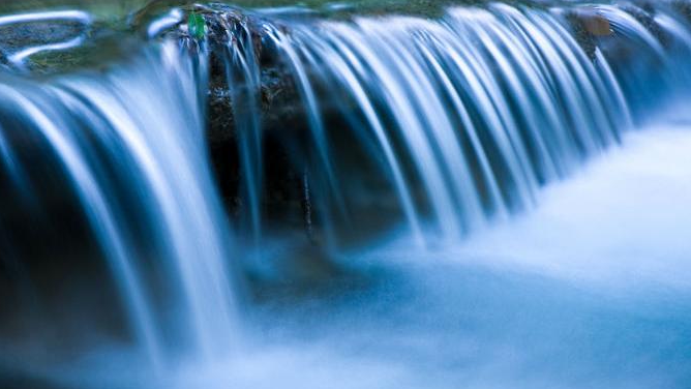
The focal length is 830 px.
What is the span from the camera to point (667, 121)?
637cm

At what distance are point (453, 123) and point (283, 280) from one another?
1366 millimetres

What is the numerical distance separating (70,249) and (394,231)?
1623 millimetres

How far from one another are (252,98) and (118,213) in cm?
88

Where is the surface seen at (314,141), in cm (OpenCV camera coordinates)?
(-15, -25, 397)

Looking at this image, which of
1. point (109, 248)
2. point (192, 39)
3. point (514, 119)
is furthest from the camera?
point (514, 119)

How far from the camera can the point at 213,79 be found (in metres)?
3.62

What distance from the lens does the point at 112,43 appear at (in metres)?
3.82

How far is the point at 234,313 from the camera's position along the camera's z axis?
3.33 meters

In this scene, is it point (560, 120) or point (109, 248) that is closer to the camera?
point (109, 248)

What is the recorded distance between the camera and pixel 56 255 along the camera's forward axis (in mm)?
3094

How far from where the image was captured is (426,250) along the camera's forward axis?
4.04m

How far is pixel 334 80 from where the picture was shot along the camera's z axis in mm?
4031

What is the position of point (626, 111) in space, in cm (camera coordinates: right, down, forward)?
(204, -60, 603)

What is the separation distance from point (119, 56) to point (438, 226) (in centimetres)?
171

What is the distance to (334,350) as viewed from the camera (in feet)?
10.8

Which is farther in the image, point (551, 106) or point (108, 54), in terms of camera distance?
point (551, 106)

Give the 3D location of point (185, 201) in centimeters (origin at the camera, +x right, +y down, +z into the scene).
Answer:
(-64, 3, 332)

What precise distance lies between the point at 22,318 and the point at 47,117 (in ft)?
2.43

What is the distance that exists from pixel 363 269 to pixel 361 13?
5.16 feet

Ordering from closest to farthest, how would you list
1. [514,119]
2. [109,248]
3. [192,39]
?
[109,248], [192,39], [514,119]

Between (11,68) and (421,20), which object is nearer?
(11,68)

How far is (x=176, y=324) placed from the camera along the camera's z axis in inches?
125
